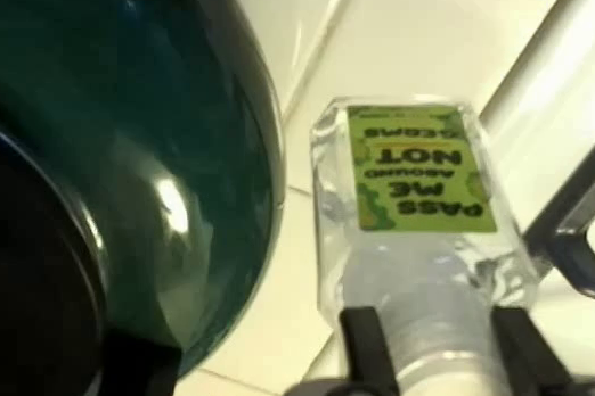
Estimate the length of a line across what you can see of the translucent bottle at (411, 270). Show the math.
Physical size ≈ 4.5 cm
Edges: (319, 275), (529, 264)
Apparent size = sqrt((529 - 319)^2 + (275 - 264)^2) = 210 px
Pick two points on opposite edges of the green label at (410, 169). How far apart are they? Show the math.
Physical size ≈ 2.9 cm
Edges: (353, 170), (477, 168)
Apparent size = sqrt((477 - 353)^2 + (170 - 168)^2) = 124 px
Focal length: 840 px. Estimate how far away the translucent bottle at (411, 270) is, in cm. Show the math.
Depth = focal length * physical size / apparent size = 840 * 4.5 / 210 = 18.0 cm
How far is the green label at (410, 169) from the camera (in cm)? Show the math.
Depth = focal length * physical size / apparent size = 840 * 2.9 / 124 = 19.6 cm
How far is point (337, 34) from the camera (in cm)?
27.5
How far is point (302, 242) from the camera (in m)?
0.34
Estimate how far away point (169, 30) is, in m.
0.22
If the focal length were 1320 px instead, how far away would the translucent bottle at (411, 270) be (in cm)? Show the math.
Depth = focal length * physical size / apparent size = 1320 * 4.5 / 210 = 28.3 cm
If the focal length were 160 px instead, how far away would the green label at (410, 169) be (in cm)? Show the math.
Depth = focal length * physical size / apparent size = 160 * 2.9 / 124 = 3.7 cm
